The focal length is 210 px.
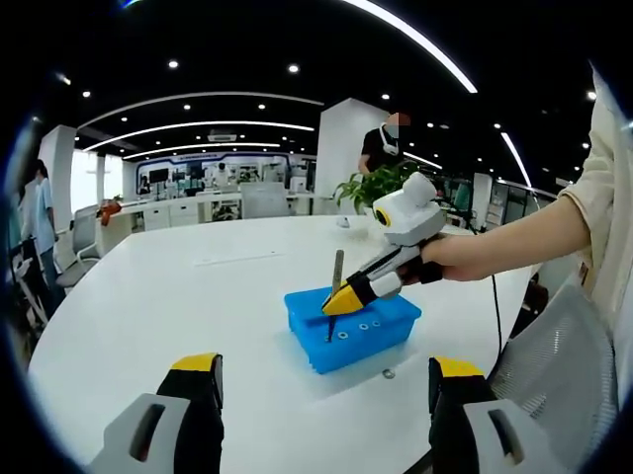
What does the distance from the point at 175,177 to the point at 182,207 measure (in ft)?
10.173

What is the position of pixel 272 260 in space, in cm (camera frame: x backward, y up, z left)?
(-54.6, -1.0, 15.0)

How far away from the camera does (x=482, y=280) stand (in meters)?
0.505

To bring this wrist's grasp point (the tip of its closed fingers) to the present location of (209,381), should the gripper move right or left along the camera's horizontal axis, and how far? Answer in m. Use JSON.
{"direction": "left", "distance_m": 0.056}

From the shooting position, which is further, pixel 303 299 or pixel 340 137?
pixel 340 137

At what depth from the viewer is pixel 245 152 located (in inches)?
178.31

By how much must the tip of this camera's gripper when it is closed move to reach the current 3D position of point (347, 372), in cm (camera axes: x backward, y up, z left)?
(-11.1, -8.4, -2.0)

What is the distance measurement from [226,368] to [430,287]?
0.452m

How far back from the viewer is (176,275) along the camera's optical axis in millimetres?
409

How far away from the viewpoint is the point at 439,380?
7.5 cm

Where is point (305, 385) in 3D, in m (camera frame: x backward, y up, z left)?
(-0.204, -0.147, 0.026)

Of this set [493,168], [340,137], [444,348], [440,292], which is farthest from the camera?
[493,168]

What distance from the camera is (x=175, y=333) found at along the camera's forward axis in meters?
0.241

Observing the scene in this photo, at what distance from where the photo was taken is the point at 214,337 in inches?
10.02

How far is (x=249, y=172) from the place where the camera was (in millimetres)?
4628

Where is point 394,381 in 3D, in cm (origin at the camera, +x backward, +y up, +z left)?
(-21.2, -15.2, -8.0)

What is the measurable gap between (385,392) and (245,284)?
13.10 inches

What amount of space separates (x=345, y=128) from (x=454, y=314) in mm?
3187

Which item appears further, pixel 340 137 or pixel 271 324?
pixel 340 137

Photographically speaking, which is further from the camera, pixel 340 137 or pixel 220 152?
pixel 220 152

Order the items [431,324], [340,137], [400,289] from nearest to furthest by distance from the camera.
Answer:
[400,289] < [431,324] < [340,137]

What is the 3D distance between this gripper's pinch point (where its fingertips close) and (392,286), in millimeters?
122

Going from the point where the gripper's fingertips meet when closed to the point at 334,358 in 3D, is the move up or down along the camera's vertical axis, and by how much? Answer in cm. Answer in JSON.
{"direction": "down", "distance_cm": 5.8}

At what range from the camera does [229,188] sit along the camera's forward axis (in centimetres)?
384.0

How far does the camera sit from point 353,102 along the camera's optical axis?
2599mm

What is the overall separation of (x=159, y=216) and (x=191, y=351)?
8.229 ft

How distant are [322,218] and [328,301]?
3.168 feet
